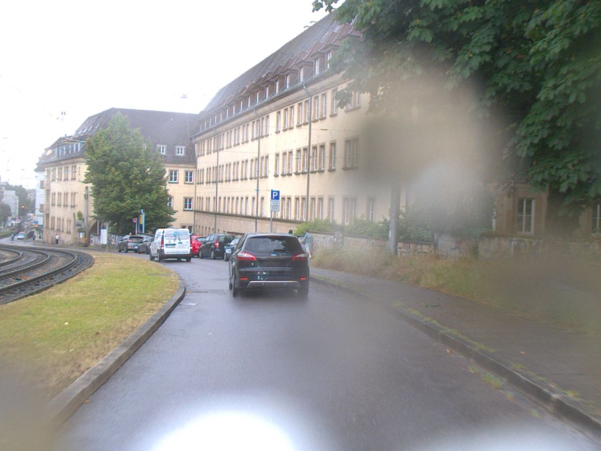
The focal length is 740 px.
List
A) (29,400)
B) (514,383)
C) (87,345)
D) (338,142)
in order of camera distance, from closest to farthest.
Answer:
(29,400) → (514,383) → (87,345) → (338,142)

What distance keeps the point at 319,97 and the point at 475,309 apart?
149 ft

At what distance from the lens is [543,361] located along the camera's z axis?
25.7 feet

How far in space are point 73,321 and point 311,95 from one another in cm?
4906

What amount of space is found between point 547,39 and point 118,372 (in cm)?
901

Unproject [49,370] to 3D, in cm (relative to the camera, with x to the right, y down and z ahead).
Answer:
(-251, 138, 745)

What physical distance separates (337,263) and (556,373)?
837 inches

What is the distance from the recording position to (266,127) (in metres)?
72.9

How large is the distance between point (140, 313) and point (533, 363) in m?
7.21

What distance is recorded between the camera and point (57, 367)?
7.57 meters

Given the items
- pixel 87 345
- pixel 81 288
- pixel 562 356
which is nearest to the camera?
pixel 562 356

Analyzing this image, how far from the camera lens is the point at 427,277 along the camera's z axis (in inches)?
751

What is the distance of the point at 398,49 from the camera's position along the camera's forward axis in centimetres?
1633

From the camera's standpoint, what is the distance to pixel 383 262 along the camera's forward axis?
23.7 m

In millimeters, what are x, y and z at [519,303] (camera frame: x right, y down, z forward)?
(3926, 1338, 13113)

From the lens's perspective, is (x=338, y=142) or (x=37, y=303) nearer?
(x=37, y=303)

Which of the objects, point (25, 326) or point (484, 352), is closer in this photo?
point (484, 352)

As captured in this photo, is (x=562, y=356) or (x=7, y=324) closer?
(x=562, y=356)

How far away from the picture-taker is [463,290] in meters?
16.2

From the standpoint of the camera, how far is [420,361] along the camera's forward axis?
887cm

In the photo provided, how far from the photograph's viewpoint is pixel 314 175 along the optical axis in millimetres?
58186

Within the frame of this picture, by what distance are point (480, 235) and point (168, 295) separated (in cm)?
1870

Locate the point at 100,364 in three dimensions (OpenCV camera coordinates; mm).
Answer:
(-2098, 1389, 7808)
